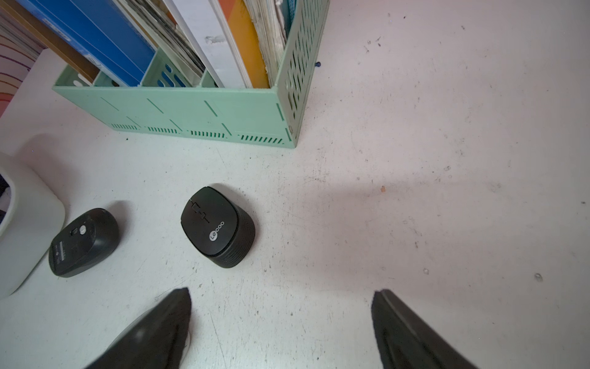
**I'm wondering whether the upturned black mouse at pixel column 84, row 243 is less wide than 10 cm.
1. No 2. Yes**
2. Yes

